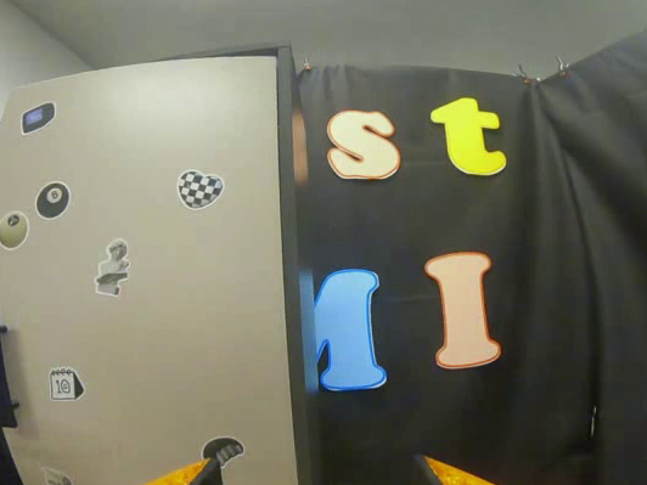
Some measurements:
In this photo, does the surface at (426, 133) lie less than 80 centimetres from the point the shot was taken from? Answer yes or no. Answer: No
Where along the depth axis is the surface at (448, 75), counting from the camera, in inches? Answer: Roughly 47.3 inches
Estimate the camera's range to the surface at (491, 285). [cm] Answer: Roughly 94.8 centimetres
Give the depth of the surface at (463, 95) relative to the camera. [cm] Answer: Roughly 116.6 centimetres
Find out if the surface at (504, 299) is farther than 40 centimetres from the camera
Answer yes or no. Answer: Yes
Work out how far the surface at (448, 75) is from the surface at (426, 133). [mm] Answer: Roughly 334 millimetres
